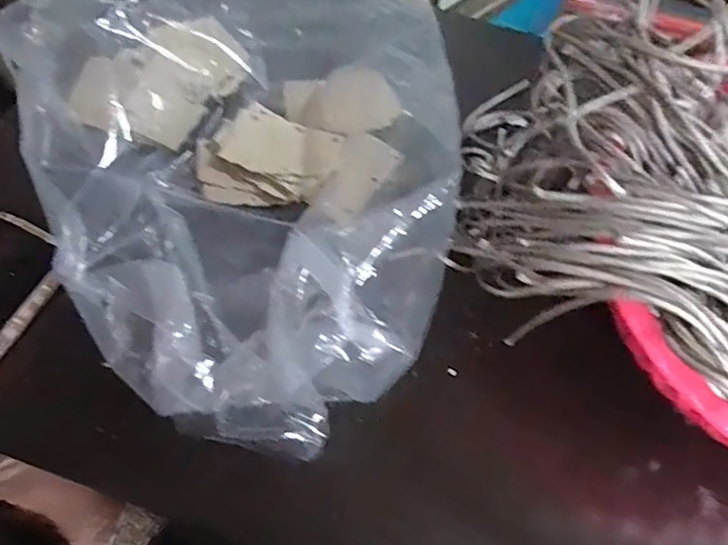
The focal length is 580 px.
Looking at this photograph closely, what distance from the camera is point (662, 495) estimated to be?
384 millimetres

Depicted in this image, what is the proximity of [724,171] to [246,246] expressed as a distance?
0.304m

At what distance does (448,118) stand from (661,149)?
135mm

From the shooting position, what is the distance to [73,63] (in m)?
0.454

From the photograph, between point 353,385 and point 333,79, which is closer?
point 353,385

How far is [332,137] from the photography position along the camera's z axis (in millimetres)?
456

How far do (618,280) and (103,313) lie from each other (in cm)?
30.8

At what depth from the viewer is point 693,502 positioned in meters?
0.379

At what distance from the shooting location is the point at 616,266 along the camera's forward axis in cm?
32.0

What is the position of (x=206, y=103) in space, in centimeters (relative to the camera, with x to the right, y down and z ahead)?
(-12.7, -13.1, 46.7)

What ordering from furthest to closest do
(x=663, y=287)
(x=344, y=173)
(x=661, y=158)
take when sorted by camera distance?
(x=344, y=173)
(x=661, y=158)
(x=663, y=287)

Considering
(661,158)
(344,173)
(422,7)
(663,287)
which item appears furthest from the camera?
(422,7)

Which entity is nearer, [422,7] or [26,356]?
[26,356]

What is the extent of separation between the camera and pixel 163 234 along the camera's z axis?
0.378m

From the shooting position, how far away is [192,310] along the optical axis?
1.147 feet

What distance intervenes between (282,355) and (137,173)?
0.594 ft

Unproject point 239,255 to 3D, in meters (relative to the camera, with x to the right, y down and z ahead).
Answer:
(-0.095, -0.011, 0.434)

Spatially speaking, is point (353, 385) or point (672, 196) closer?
point (672, 196)

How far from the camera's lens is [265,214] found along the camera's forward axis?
1.447 feet

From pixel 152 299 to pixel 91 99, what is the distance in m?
0.214

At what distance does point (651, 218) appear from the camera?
1.072 ft

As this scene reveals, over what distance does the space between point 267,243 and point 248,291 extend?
4.0 cm

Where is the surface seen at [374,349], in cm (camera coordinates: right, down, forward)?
(0.5, 5.1, 36.1)
